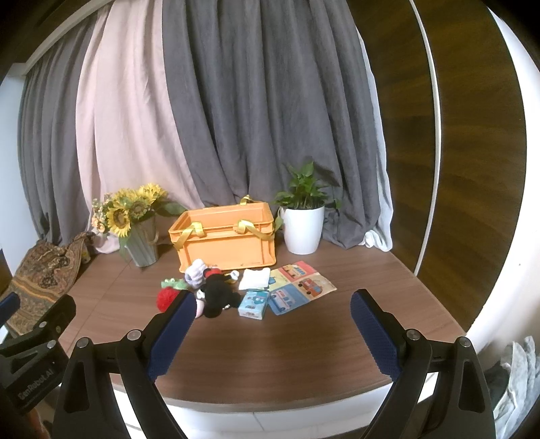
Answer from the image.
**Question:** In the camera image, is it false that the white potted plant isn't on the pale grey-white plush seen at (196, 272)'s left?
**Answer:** No

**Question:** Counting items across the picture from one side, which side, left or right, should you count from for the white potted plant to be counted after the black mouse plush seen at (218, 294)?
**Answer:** Left

